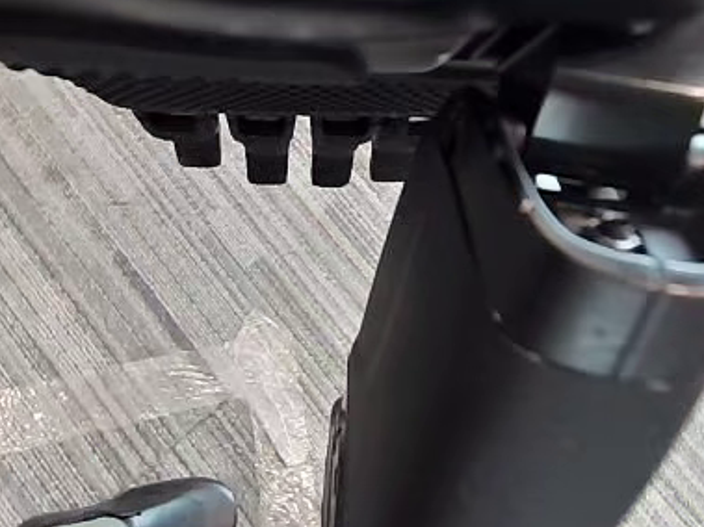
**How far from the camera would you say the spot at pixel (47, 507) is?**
53.4 cm

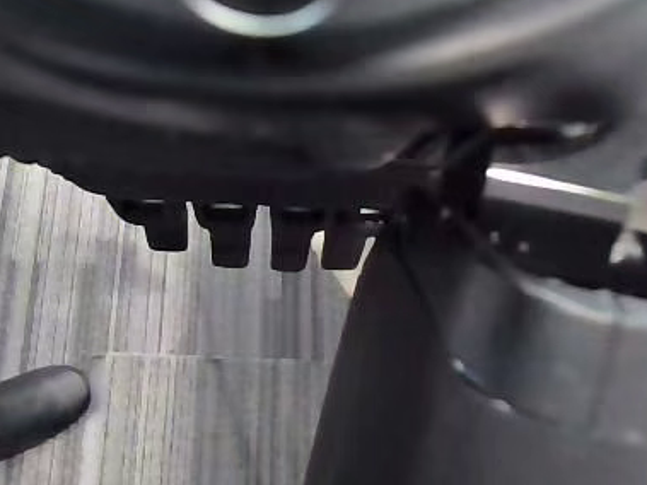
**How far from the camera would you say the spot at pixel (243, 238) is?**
11.9 cm

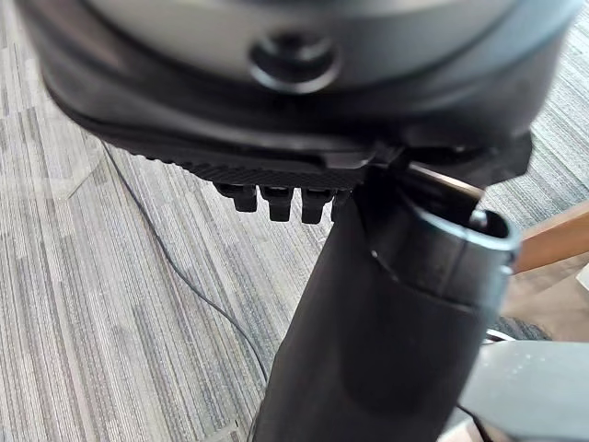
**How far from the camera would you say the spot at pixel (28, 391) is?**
56.7 cm

